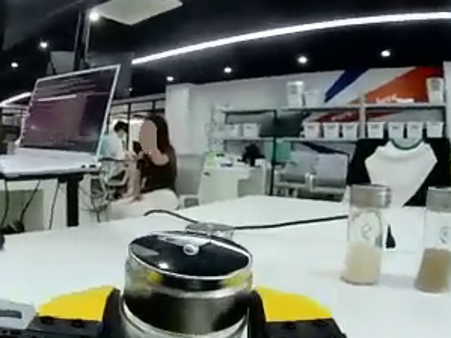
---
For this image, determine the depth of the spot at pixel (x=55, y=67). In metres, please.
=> 1.79 m
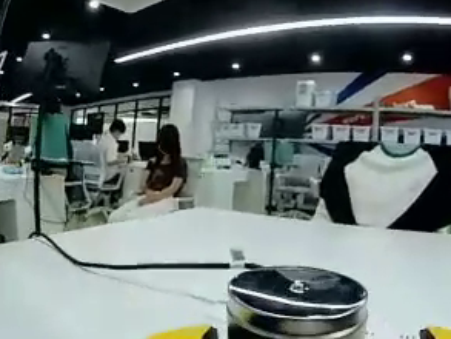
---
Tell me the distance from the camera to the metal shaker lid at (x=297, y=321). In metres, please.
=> 0.09 m
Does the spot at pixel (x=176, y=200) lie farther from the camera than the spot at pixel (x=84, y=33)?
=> no
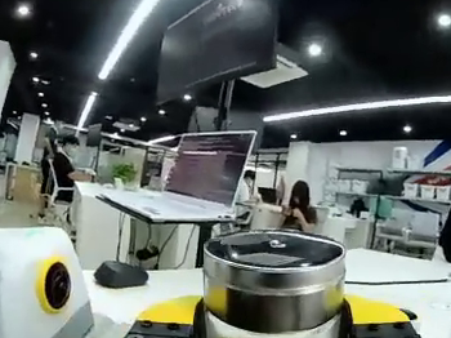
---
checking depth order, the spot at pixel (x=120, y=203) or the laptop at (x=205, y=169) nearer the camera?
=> the spot at pixel (x=120, y=203)
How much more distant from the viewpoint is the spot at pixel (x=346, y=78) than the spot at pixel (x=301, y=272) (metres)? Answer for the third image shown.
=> 3.48 m
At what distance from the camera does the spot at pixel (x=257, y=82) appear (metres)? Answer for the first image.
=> 5.72 m
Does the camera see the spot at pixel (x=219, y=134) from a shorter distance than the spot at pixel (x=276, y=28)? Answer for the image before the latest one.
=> no
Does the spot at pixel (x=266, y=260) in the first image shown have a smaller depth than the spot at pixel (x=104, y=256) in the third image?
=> yes
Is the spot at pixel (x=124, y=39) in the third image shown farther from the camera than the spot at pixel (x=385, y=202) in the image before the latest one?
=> yes
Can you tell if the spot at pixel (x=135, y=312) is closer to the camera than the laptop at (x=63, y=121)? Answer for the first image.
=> yes
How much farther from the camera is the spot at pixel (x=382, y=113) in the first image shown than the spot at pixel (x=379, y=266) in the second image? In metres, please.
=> 4.10 m
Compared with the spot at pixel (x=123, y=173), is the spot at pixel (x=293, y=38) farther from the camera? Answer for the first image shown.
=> yes
